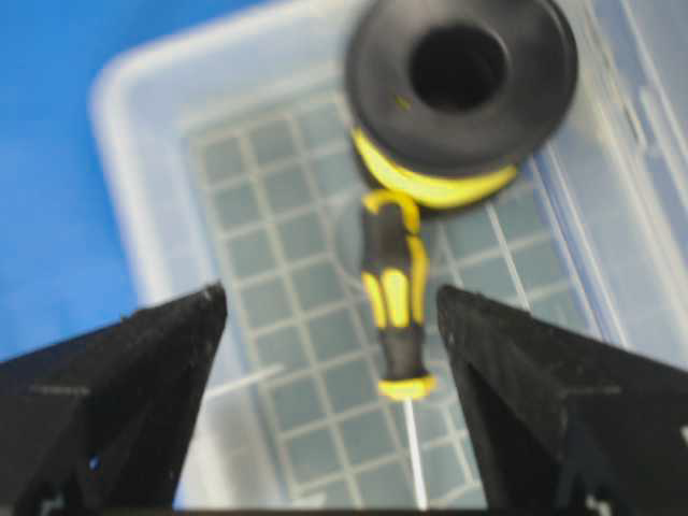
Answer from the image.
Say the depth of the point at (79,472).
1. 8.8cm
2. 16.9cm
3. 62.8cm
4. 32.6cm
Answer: 1. 8.8cm
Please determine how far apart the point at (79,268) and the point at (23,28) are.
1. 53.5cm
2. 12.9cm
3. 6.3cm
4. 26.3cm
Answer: 2. 12.9cm
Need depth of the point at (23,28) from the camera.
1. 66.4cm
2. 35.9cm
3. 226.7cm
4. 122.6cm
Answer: 2. 35.9cm
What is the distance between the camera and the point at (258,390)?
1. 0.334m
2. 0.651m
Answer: 1. 0.334m
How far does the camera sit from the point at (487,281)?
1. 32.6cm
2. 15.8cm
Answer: 1. 32.6cm
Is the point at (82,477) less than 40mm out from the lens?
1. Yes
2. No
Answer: 2. No
